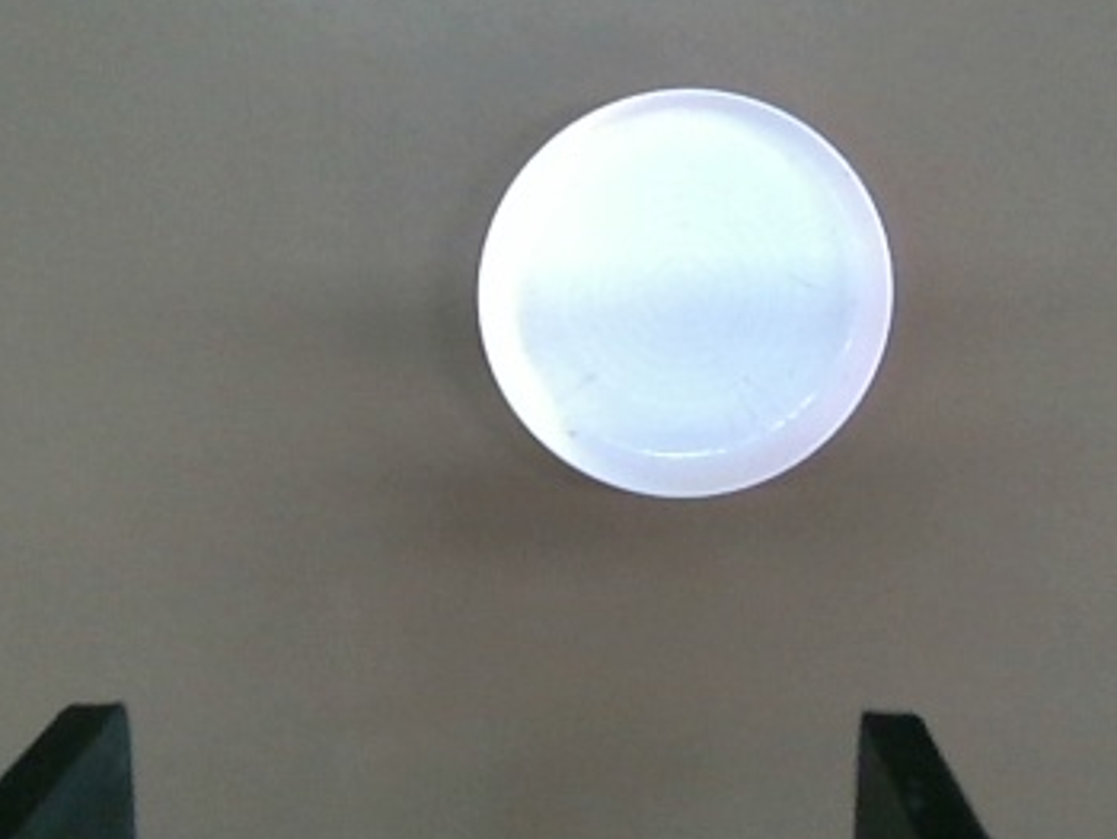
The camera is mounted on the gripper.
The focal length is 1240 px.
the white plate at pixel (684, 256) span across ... 185 mm.
